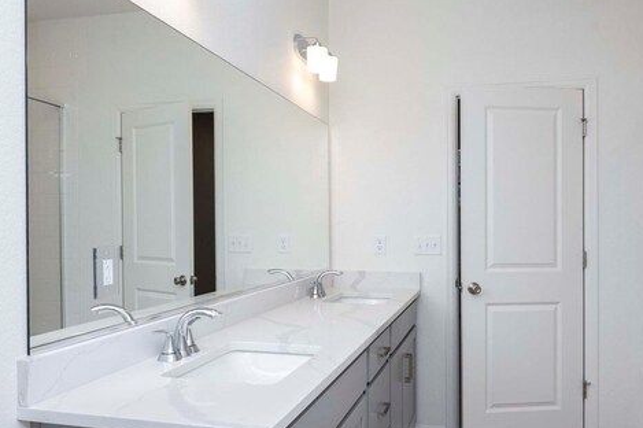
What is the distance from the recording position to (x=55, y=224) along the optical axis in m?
1.31

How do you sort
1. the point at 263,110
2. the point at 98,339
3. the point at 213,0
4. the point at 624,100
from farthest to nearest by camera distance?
the point at 624,100 → the point at 263,110 → the point at 213,0 → the point at 98,339

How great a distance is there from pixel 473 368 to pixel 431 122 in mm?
1352

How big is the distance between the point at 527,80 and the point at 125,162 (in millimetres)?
2335

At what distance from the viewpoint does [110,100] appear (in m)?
1.54

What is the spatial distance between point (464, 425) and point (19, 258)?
2476 mm

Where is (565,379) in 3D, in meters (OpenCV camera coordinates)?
(1.28, 0.87, 3.03)

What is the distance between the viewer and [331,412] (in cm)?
152

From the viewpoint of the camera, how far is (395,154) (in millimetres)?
3297

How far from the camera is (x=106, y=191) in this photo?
1.51 metres

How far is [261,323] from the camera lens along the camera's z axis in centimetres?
218

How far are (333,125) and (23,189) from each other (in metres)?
2.34

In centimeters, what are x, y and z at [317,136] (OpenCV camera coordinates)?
(-2, -43, 319)

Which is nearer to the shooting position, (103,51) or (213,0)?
(103,51)

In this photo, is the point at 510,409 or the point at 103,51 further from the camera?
the point at 510,409

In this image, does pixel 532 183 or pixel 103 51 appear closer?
pixel 103 51

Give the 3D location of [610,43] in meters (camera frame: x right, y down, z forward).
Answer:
(1.51, -0.89, 3.05)

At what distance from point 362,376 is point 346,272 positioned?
1.45 meters

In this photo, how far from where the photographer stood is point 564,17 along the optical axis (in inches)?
122

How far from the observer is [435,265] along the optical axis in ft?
10.6

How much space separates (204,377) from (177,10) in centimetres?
113

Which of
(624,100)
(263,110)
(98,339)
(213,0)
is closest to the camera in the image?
(98,339)

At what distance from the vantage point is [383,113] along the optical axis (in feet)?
10.9
